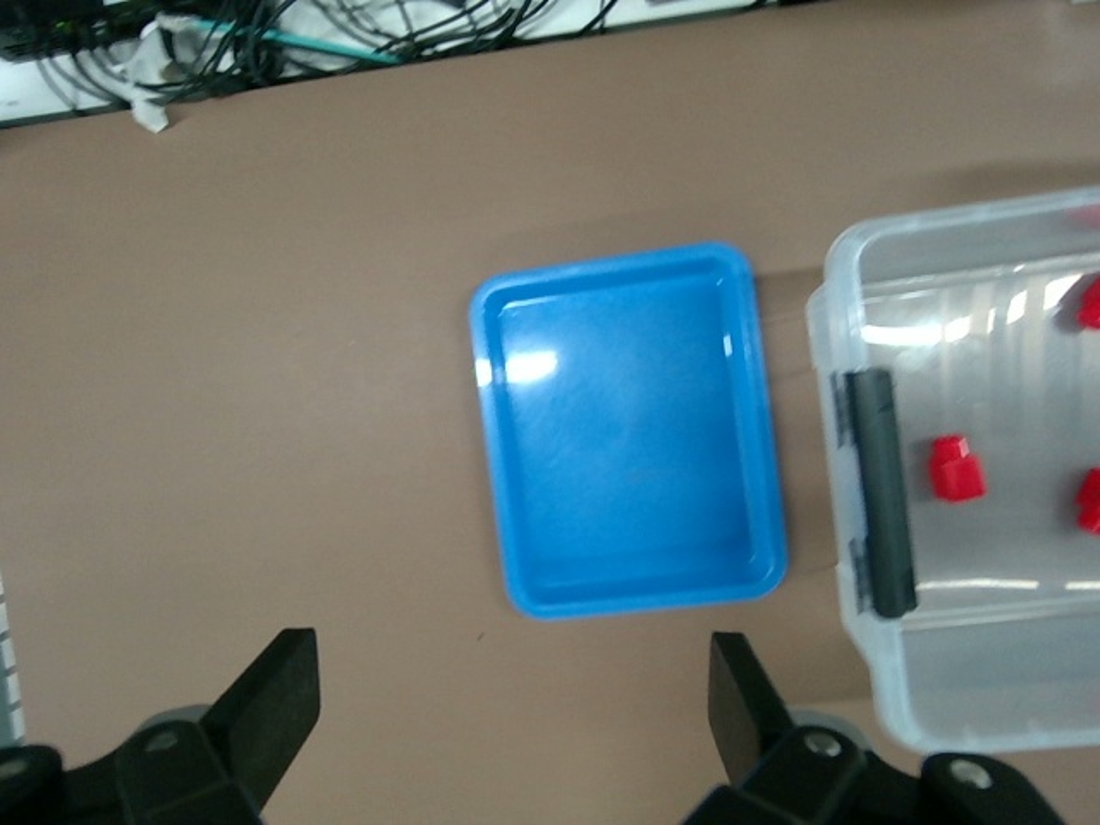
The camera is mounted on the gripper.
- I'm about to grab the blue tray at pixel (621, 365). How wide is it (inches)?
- 10.4 inches.
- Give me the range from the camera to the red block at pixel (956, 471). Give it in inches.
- 23.1 inches.
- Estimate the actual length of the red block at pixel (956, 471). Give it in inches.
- 2.3 inches.
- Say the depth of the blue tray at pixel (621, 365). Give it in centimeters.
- 64.9 centimeters.
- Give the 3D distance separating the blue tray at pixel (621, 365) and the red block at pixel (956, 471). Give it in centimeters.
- 31.4 centimeters.
